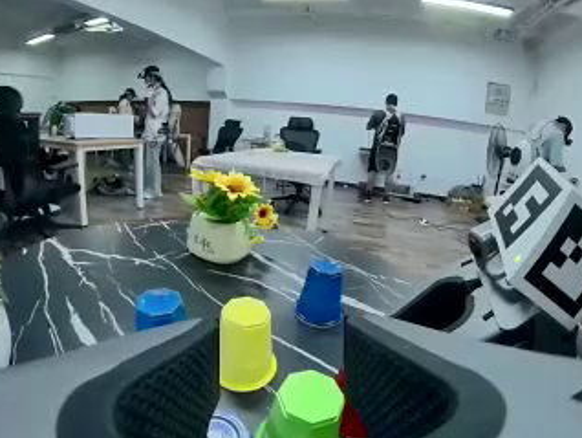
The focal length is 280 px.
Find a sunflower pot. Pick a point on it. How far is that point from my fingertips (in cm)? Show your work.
Where the fingertips would meet: at (297, 312), depth ≈ 11.0 cm
Sunflower pot: at (220, 242), depth ≈ 49.7 cm
Ahead = object depth − fingertip depth = 49.7 − 11.0 = 38.7 cm
Right of the fingertips ≈ -11.4 cm
Down from the fingertips ≈ 5.3 cm
Straight-line distance = √(ahead² + right² + down²) = √(38.7² + (-11.4)² + 5.3²) = 40.7 cm
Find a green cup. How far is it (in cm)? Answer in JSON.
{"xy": [310, 431], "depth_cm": 15.3}
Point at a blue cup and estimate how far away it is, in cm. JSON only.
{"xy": [319, 306], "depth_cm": 36.2}
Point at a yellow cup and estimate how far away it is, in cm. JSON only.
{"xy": [246, 323], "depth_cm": 24.7}
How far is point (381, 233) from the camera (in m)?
2.92
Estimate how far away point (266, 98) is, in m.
5.01
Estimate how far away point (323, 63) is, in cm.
465.8
